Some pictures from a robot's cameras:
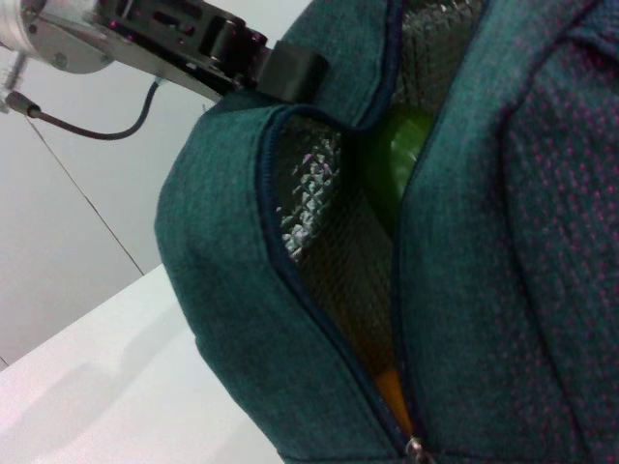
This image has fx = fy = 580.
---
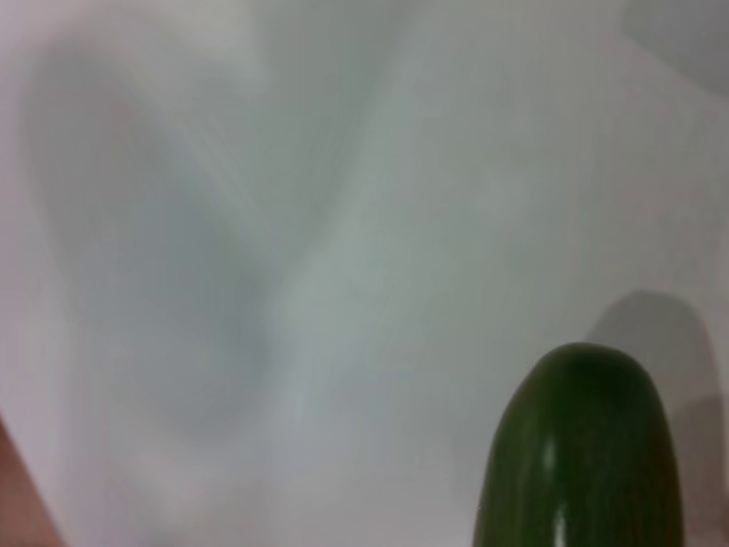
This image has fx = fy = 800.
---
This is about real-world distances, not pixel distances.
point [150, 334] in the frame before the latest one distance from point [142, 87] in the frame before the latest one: 93 cm
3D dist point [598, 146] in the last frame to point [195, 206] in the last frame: 14 cm
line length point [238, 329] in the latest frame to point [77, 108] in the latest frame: 11 cm
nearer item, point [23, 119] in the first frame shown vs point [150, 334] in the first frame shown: point [150, 334] in the first frame shown
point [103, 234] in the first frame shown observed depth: 139 cm
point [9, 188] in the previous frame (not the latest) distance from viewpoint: 130 cm
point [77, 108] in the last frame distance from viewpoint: 32 cm
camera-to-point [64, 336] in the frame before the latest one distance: 63 cm
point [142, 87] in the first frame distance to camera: 133 cm
